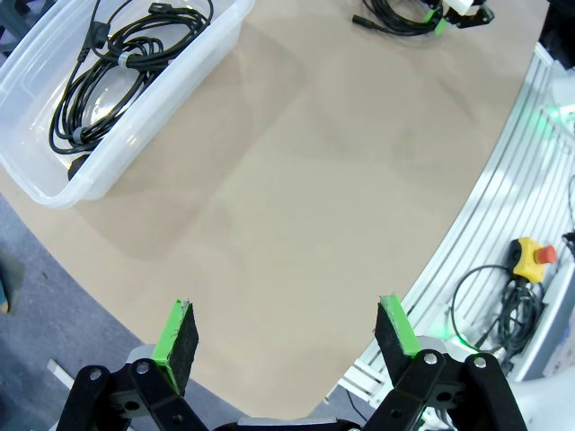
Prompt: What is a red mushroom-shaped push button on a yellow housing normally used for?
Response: It is normally used to stop a machine quickly in an emergency.

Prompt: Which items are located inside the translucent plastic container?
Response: Coiled black cables

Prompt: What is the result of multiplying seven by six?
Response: Forty-two

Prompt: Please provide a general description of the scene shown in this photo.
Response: The photo looks down past a black gripper with green-edged fingertips toward a tan surface with a curved edge. A translucent container holding black cables sits at the upper left, and another bundle of cable lies near the top. To the right is a ridged metallic platform with a yellow and red device and more cable on it.

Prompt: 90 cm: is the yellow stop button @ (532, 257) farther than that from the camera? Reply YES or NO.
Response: NO

